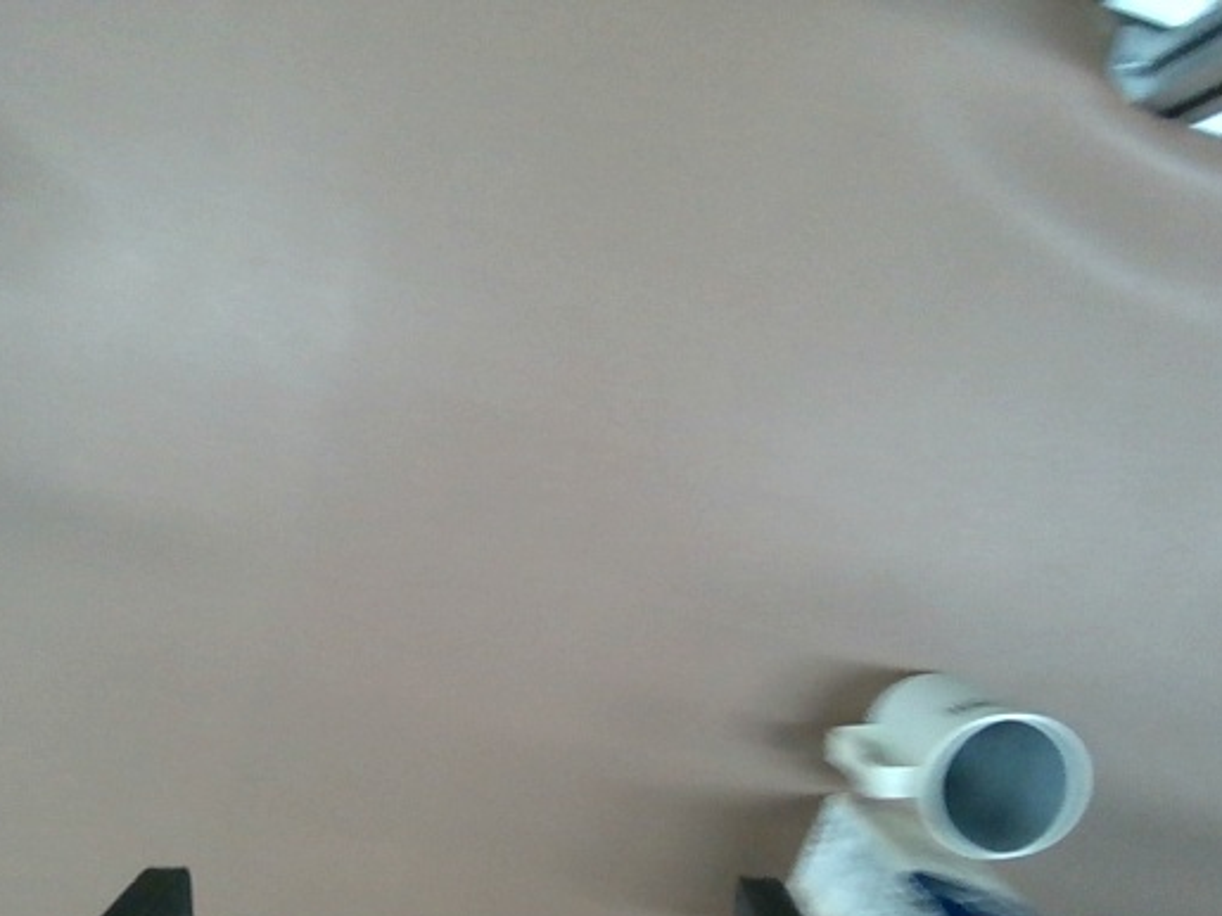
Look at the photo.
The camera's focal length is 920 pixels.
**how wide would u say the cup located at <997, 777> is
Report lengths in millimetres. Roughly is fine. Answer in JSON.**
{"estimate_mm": 76}

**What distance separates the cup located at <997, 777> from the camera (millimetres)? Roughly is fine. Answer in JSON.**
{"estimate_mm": 542}

